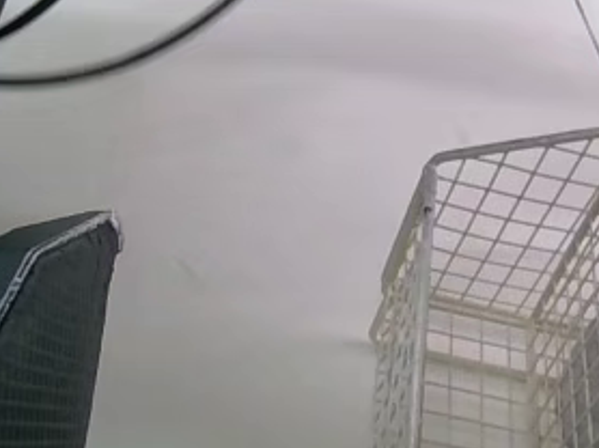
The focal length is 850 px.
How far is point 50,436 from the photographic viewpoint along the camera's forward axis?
80 millimetres

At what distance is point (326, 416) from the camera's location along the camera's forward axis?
13.14 inches

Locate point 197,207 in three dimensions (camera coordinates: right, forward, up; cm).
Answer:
(-4.8, 39.9, 0.8)

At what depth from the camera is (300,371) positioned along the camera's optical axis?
0.347 m

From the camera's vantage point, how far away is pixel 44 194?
0.392m

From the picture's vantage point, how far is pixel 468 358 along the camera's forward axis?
0.360m

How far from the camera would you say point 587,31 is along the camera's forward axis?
57.7 centimetres

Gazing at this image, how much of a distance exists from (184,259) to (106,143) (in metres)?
0.082

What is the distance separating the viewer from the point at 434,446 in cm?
33.1

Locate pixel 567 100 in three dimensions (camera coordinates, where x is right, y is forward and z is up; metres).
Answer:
(0.167, 0.512, 0.077)

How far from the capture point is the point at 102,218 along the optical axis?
99mm

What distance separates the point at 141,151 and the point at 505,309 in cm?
19.1

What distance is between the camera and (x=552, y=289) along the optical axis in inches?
13.56

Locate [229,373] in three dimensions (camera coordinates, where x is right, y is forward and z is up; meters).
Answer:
(-0.028, 0.341, -0.060)

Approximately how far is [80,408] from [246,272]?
0.943 ft
